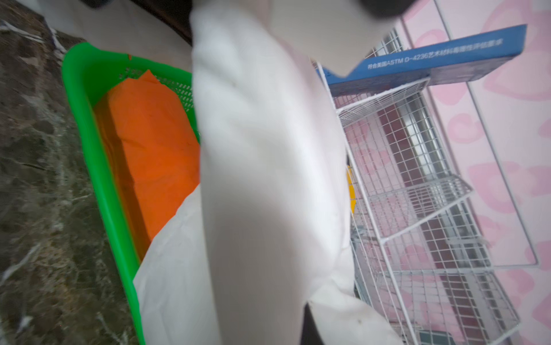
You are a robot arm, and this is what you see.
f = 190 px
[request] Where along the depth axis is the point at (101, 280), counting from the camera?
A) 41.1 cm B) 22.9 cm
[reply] B
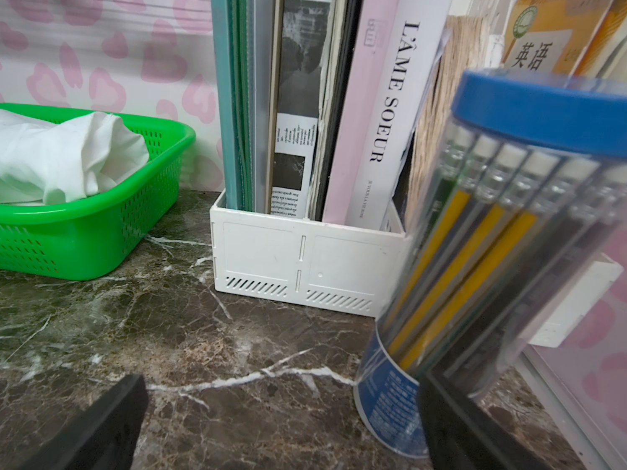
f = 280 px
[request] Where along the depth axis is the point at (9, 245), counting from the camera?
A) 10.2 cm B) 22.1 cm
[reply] B
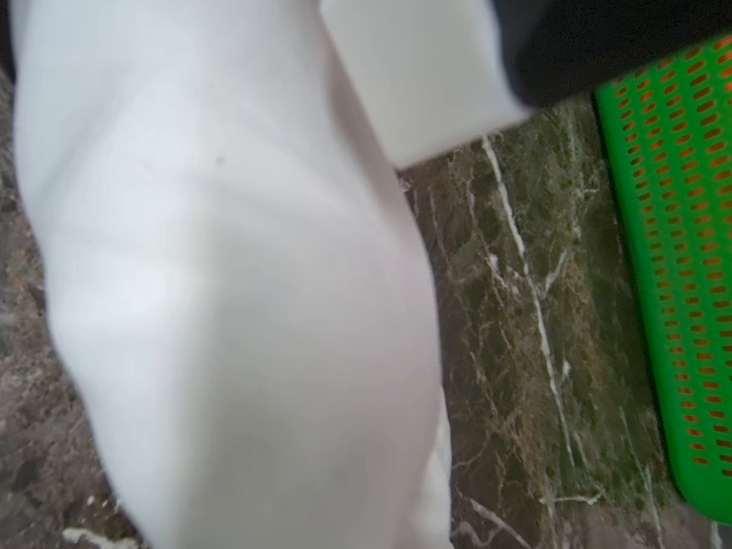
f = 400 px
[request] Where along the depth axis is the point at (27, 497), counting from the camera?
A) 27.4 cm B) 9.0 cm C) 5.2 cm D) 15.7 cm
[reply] B
